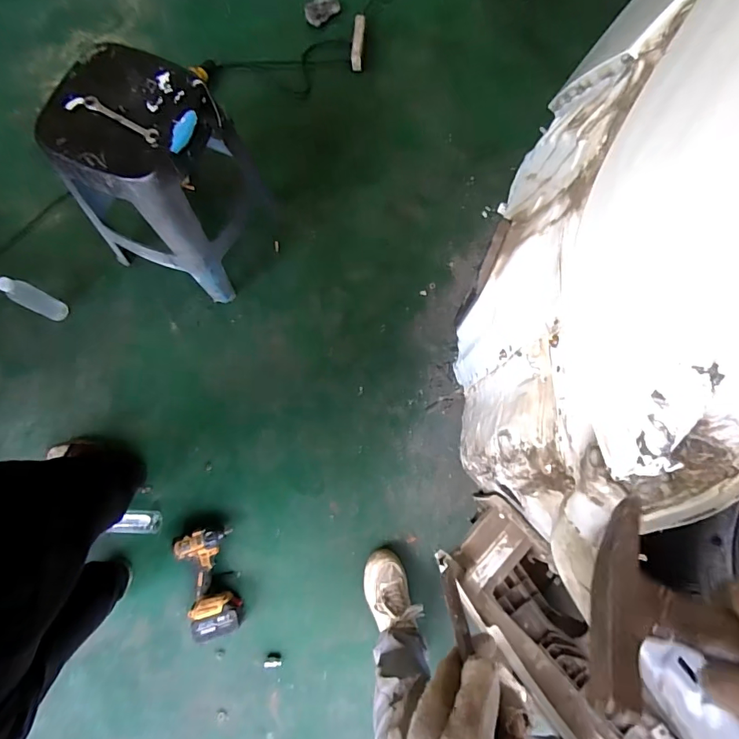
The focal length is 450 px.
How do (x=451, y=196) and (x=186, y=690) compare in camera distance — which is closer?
(x=186, y=690)

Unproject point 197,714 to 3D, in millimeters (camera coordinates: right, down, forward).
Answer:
(-421, 846, 1105)

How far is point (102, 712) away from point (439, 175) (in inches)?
68.66

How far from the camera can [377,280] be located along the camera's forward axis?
131.7cm

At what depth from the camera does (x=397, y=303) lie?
51.61 inches

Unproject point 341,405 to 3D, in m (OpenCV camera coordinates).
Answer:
(-0.077, 0.102, 1.266)

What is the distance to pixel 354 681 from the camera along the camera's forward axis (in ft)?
3.709

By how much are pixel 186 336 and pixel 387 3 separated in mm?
1365

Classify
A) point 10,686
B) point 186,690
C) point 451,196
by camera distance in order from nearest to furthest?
point 10,686 < point 186,690 < point 451,196

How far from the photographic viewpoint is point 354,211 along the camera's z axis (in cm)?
132.2

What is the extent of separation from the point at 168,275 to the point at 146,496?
61.3cm

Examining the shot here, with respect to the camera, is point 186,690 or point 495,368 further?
point 186,690

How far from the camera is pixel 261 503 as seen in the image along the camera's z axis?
1166 millimetres

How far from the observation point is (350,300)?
130.9 centimetres

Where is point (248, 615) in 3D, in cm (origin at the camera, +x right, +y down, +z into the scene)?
(-30.1, 61.3, 112.3)

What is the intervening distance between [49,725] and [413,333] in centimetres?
132.7

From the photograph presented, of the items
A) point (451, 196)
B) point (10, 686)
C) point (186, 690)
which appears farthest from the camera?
point (451, 196)

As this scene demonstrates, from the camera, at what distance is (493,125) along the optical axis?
1435mm

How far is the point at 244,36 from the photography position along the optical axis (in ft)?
5.235

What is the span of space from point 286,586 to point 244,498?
0.242 metres

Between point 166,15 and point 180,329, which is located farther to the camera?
point 166,15

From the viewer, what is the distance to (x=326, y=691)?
1.118 metres

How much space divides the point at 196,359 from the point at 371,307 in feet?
1.698
